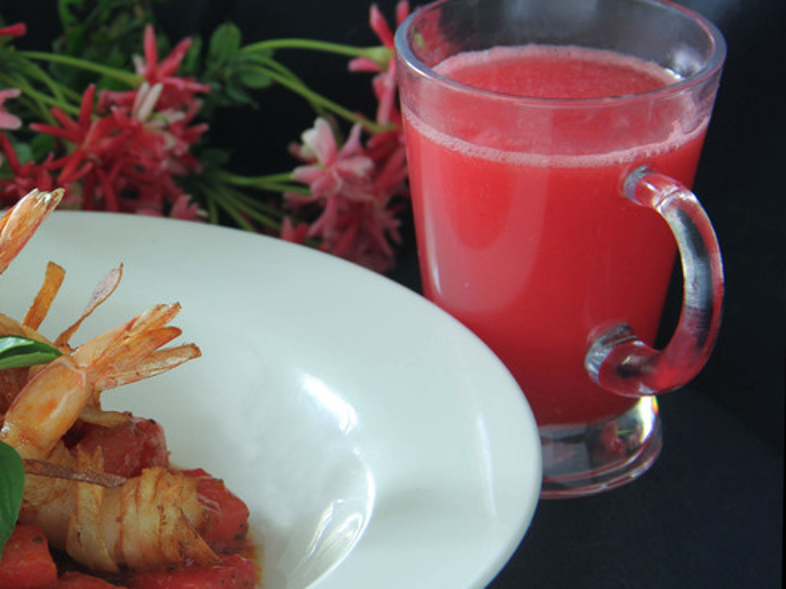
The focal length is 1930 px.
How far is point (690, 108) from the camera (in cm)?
51.2
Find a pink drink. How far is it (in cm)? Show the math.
Position in the image: (546, 215)
Edge pixels: (540, 45), (556, 423)
Span in pixels = sqrt((556 - 540)^2 + (423 - 45)^2) = 378 px
True span: about 10.5 cm
Depth = focal length * true span / span in pixels = 1930 * 10.5 / 378 = 53.6 cm
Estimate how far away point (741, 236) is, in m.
0.579
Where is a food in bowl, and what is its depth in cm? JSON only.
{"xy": [10, 493], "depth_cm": 43.7}
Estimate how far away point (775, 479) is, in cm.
55.3
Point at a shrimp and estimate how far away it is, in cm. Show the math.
Position in the image: (90, 506)
Edge pixels: (90, 343), (122, 564)
Span in pixels = sqrt((122 - 90)^2 + (564 - 343)^2) = 223 px
True span: about 5.5 cm
Depth = focal length * true span / span in pixels = 1930 * 5.5 / 223 = 47.6 cm
